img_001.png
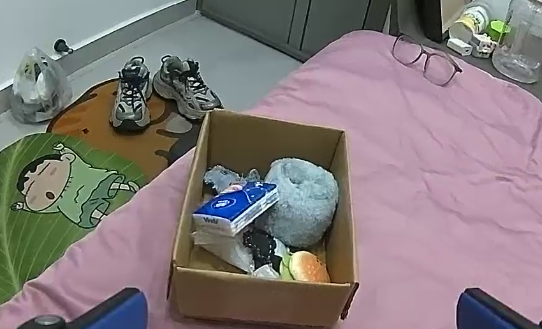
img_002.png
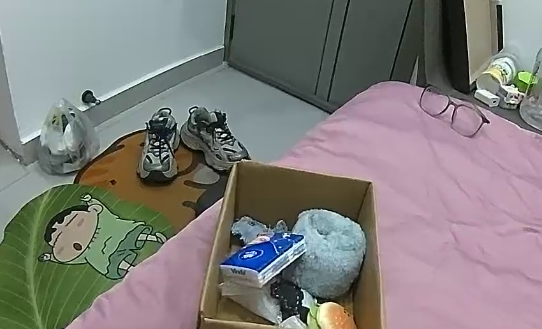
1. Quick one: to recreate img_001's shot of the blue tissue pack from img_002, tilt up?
No
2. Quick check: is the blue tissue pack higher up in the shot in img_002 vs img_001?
No
